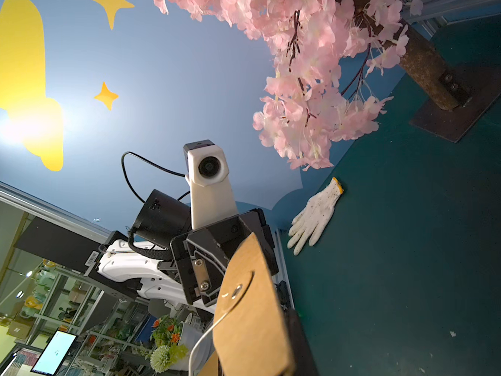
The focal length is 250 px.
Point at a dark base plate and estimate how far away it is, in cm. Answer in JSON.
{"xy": [486, 82], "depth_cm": 45.3}
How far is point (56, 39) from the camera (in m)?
0.60
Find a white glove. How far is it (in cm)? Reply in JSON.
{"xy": [310, 222], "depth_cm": 71.7}
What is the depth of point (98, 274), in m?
0.49
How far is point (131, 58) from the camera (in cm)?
63.7
